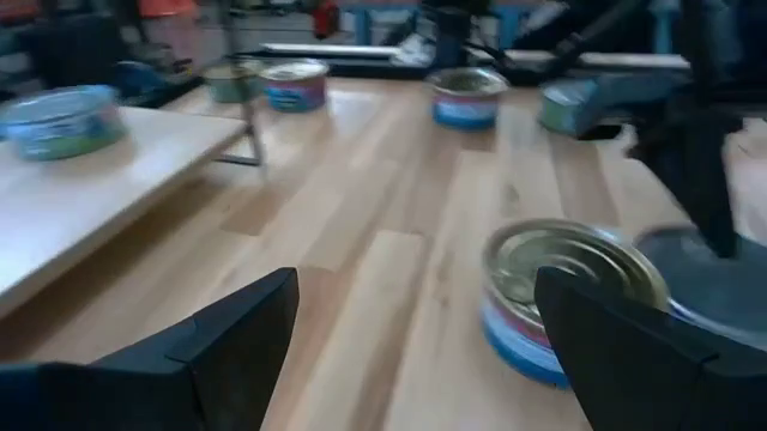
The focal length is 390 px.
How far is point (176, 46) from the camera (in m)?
3.71
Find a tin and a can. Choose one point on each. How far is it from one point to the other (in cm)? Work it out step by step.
Tin: pixel (62, 123), depth ≈ 30.3 cm
Can: pixel (294, 78), depth ≈ 47.2 cm
Difference in the image plane ≈ 17.3 cm
Depth difference = 47.2 − 30.3 = 16.9 cm
Total distance = √(difference in the image plane² + depth difference²) = √(17.3² + 16.9²) = 24.2 cm
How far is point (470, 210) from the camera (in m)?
0.31
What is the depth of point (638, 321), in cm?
7.2
